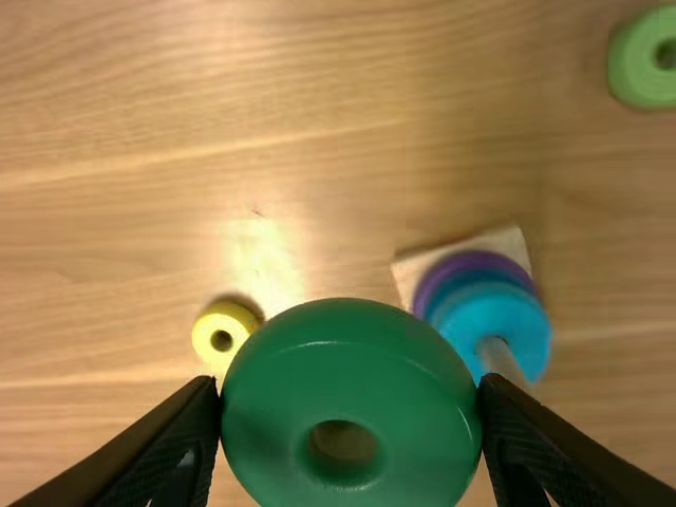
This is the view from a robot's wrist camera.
<question>Quick one: depth of the spot at pixel (290, 398)? Don't use digits.</question>
<answer>Three inches</answer>
<question>Which lies at a shorter distance from the camera: the spot at pixel (308, 386) or the spot at pixel (529, 334)?</question>
<answer>The spot at pixel (308, 386)</answer>
<question>What depth would a depth sensor at the camera report for the spot at pixel (231, 211)? Don't use digits.</question>
<answer>Eleven inches</answer>
<question>Range to the spot at pixel (455, 463)? Don't use digits.</question>
<answer>Three inches</answer>
<question>how far behind the spot at pixel (196, 486), depth-wise, is the spot at pixel (541, 281)? Don't use digits.</question>
<answer>Eight inches</answer>
<question>how far away is the spot at pixel (541, 281) from the spot at pixel (290, 398)
Don't use digits.</question>
<answer>Ten inches</answer>
